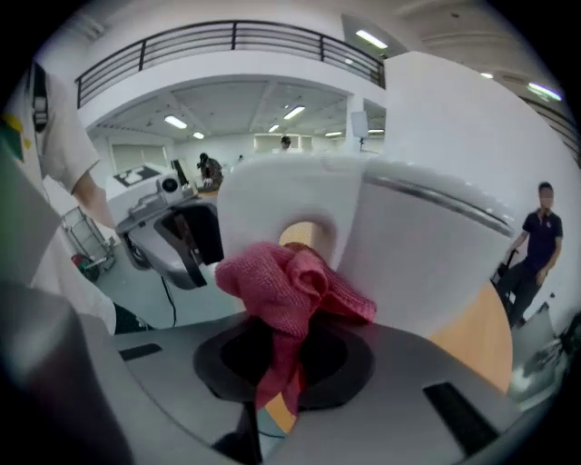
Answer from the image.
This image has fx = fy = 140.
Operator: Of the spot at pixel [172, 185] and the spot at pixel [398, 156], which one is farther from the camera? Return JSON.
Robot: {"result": "spot at pixel [398, 156]"}
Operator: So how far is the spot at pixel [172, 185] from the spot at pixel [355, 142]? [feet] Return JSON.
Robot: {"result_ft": 9.8}
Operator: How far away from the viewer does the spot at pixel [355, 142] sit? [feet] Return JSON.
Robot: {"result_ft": 6.9}
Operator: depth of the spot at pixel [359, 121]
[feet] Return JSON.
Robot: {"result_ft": 5.1}
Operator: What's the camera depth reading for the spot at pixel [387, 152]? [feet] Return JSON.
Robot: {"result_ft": 7.8}
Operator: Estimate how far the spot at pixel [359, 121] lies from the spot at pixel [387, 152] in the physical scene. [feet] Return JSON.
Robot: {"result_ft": 4.6}
